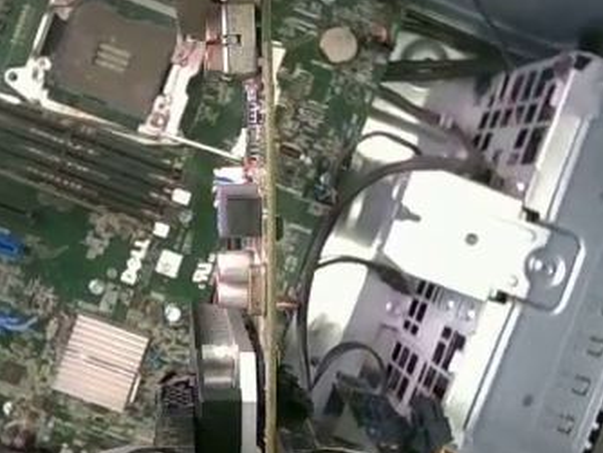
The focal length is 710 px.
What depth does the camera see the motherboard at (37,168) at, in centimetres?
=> 37.0 centimetres, roughly.
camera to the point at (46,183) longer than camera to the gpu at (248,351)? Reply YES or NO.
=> YES
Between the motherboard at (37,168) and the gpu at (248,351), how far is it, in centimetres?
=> Around 27.0 centimetres.
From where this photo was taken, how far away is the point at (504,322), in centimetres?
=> The depth is 34.1 centimetres.
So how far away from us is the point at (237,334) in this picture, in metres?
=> The camera is 0.146 metres from the point at (237,334).
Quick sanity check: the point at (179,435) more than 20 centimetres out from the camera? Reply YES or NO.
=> NO
